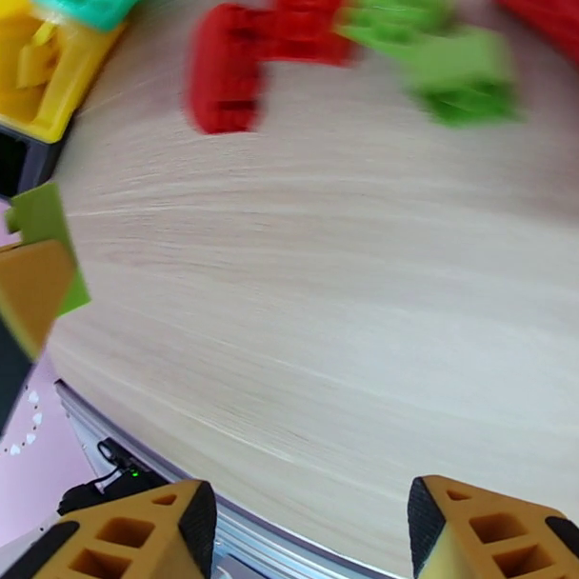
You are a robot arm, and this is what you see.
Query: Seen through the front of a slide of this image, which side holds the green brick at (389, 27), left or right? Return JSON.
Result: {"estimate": "right"}
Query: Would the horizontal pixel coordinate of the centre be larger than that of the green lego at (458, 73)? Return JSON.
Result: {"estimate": "no"}
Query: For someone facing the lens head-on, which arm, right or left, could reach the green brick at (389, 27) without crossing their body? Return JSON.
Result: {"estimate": "left"}
